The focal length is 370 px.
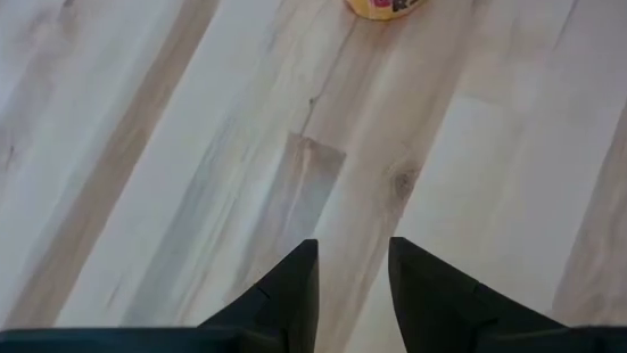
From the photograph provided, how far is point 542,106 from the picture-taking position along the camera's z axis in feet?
0.687

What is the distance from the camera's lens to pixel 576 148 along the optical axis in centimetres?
20.0

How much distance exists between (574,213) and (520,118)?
0.059 meters

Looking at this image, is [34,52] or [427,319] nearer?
[427,319]

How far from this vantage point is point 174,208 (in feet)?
0.787

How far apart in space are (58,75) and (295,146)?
0.200 metres

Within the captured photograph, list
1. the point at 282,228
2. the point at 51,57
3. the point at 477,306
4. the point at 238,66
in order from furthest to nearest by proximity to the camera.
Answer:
the point at 51,57 > the point at 238,66 > the point at 282,228 > the point at 477,306

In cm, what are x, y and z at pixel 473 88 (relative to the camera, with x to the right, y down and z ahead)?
(9.6, -5.3, 22.0)

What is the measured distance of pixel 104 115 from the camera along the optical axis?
0.268 metres

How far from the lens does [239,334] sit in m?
0.035

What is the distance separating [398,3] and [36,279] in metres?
0.298

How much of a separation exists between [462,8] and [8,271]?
0.351 metres

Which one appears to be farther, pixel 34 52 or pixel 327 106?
pixel 34 52

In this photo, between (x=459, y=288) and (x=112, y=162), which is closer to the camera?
(x=459, y=288)

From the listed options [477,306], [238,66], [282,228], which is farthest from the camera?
[238,66]

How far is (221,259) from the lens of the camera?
0.740 ft

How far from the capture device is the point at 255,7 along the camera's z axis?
0.265m

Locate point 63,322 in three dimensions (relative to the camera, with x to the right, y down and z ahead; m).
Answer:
(-0.163, 0.095, 0.236)

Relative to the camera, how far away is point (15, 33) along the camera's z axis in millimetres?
305

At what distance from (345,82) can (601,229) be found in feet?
0.541

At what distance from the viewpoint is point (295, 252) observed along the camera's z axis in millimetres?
93

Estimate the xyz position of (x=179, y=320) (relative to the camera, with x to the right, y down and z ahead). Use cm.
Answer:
(-8.2, 8.8, 22.2)

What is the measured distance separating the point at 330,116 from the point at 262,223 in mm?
79
